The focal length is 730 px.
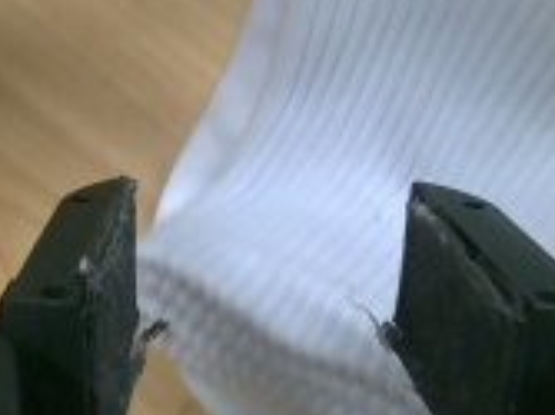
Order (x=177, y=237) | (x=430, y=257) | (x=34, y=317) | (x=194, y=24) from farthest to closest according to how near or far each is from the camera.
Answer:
(x=194, y=24)
(x=177, y=237)
(x=430, y=257)
(x=34, y=317)

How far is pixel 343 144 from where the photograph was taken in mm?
153

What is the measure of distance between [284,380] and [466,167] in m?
0.061

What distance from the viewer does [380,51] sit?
14.8 centimetres

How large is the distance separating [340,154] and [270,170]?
0.015 meters

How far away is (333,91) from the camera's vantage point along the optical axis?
15.3 cm

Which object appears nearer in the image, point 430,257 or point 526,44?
point 430,257

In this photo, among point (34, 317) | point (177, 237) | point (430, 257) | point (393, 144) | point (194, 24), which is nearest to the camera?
point (34, 317)

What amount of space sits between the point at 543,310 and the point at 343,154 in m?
0.084

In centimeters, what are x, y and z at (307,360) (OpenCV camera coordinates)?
(0.4, 2.3, 10.9)

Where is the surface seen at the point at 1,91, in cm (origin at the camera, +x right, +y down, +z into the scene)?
(-7.8, -3.3, 19.7)

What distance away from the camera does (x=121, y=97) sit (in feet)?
0.637

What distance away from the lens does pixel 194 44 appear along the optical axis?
8.07 inches

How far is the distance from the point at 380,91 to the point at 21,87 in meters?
0.104

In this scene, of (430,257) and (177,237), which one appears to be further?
(177,237)

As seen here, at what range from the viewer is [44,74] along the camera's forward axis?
0.200 meters

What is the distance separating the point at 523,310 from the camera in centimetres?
7.5

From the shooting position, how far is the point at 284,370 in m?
0.113

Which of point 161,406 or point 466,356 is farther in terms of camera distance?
point 161,406

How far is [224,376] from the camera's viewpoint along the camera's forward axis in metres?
0.122

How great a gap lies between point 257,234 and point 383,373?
0.040 metres

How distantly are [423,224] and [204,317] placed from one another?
4.1cm

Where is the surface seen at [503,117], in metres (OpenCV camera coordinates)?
(0.044, -0.018, 0.147)
